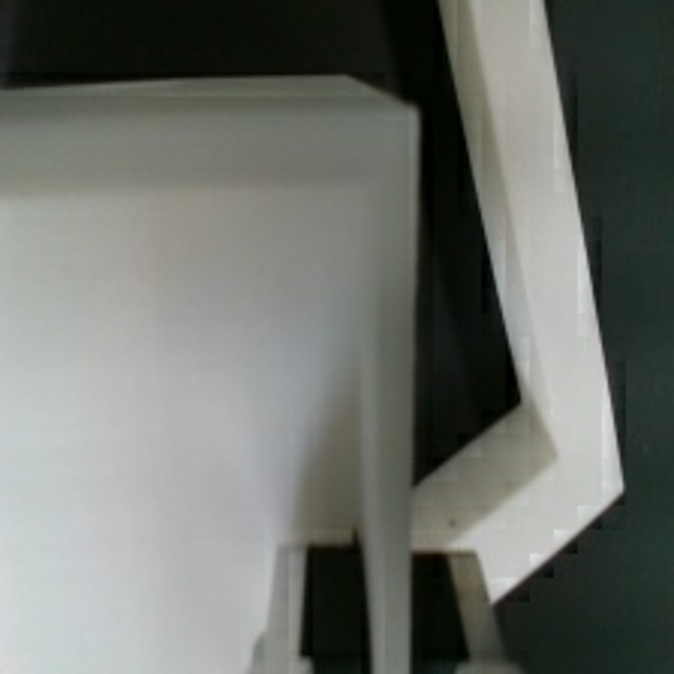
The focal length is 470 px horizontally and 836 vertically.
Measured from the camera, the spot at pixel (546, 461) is 7 inches away.
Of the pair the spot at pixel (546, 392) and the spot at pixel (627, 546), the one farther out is the spot at pixel (627, 546).
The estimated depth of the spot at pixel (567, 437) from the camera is 6 inches.
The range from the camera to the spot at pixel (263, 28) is 6 inches.
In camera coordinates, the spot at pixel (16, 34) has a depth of 6 inches.
